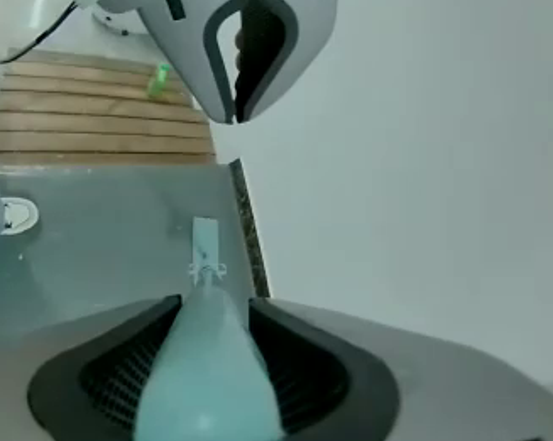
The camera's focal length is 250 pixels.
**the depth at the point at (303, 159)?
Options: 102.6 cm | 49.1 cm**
102.6 cm

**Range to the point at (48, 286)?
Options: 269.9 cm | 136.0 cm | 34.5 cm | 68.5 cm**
68.5 cm

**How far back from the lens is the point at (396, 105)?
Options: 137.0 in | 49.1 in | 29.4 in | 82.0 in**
29.4 in

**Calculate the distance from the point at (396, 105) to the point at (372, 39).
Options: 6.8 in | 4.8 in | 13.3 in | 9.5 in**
9.5 in

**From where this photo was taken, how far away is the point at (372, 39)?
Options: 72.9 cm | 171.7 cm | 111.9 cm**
72.9 cm

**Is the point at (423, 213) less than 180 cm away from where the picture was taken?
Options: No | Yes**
Yes

